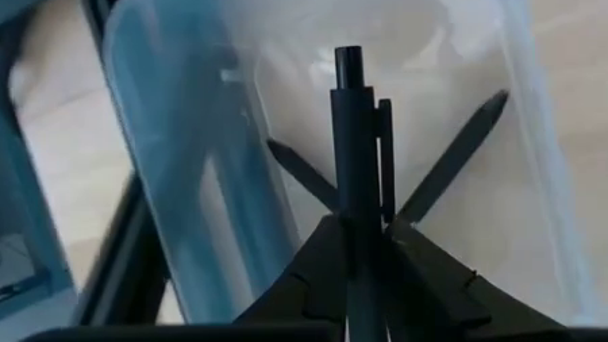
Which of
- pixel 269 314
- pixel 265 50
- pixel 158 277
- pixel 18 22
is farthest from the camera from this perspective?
pixel 18 22

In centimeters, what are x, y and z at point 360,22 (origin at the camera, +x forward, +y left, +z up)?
(21.0, -2.7, 7.2)

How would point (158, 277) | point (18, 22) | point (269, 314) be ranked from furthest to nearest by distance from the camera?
point (18, 22) → point (158, 277) → point (269, 314)

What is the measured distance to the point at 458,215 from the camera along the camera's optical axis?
0.693 ft

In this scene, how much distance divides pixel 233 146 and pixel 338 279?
0.588ft

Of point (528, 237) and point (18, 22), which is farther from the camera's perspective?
point (18, 22)

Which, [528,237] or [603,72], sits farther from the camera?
[528,237]

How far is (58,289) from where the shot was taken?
1365 mm

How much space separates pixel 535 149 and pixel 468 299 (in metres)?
0.15

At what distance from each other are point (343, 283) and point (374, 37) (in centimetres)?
16.3

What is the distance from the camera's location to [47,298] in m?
1.37

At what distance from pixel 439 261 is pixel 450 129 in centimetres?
13.8

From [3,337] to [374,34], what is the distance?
5.911ft

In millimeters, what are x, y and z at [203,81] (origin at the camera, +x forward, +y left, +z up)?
(223, 51, 45)

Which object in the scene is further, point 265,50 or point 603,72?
point 265,50

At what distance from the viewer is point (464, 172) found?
8.08 inches

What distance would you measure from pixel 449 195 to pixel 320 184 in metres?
0.07

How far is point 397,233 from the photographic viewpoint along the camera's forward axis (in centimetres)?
9.1

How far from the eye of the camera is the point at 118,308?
15.6cm

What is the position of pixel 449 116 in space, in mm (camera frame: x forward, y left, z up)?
(202, -68, 25)

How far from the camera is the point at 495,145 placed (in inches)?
7.73

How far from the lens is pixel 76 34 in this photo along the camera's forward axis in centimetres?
28.0

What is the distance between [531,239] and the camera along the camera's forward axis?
0.653 feet
